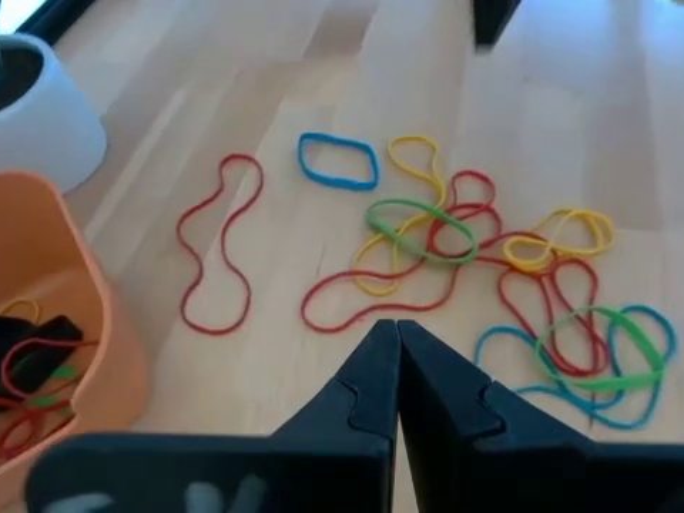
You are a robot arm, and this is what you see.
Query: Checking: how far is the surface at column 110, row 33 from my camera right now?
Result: Its depth is about 0.442 meters.
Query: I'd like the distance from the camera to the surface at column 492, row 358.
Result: 0.256 meters from the camera.
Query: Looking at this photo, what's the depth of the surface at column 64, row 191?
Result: I'd say 0.332 meters.
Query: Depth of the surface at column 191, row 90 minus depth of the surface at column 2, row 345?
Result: 0.151 meters more distance.
